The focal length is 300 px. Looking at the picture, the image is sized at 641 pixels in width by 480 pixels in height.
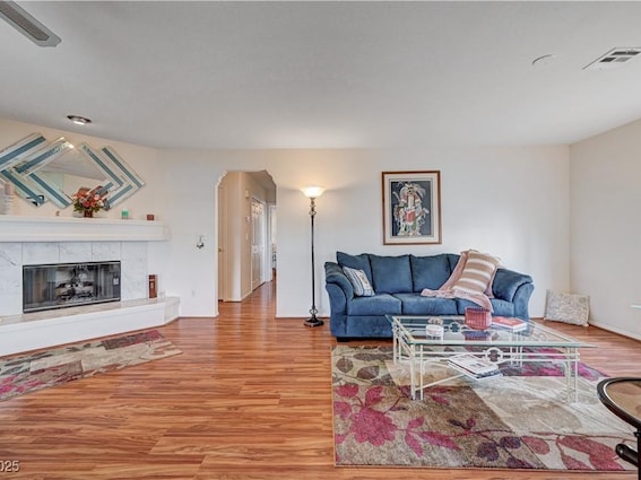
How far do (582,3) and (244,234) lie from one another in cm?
520

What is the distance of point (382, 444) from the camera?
5.52 ft

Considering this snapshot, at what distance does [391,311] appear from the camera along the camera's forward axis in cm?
334

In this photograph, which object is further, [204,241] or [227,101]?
[204,241]

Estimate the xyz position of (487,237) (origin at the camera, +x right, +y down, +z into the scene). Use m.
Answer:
(2.35, -0.03, 4.29)

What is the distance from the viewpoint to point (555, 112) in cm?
313

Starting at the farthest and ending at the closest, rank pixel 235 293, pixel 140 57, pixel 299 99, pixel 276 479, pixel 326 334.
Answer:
pixel 235 293 > pixel 326 334 > pixel 299 99 > pixel 140 57 > pixel 276 479

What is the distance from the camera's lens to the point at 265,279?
781 centimetres

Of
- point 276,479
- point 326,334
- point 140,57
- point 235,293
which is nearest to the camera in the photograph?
point 276,479

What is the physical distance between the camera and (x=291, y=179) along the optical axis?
436 centimetres

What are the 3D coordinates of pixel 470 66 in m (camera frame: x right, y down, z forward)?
(1.10, -1.28, 2.24)

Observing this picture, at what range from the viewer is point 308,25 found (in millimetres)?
1797

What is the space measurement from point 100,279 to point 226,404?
293cm

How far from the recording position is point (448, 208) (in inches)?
170

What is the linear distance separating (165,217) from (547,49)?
4522mm

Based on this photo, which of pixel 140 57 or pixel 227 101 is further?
pixel 227 101

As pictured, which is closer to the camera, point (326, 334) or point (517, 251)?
point (326, 334)

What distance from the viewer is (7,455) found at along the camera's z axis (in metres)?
1.60

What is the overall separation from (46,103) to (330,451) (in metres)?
3.79

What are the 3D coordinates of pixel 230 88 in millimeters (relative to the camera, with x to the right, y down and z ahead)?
(-769, -1282, 2557)

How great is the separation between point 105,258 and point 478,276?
4667mm

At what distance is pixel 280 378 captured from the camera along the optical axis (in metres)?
2.47

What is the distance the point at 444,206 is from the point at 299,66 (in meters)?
2.96
